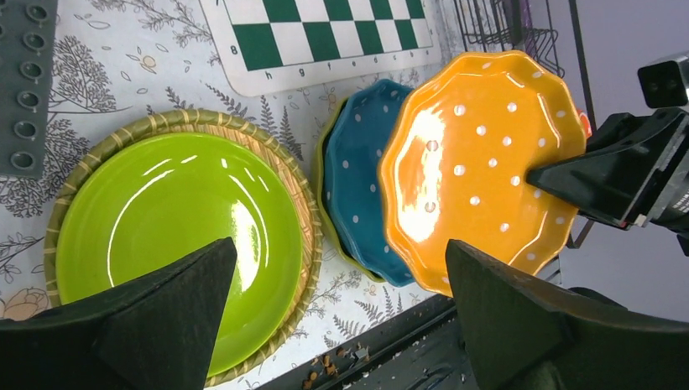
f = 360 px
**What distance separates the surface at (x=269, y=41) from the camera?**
30.4 cm

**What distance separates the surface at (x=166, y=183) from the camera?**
22.0 cm

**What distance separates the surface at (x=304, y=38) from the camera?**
33.1 cm

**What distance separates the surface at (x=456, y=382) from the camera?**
44.8 cm

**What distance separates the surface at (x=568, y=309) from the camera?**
7.5 cm

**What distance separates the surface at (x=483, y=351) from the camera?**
10.8 cm

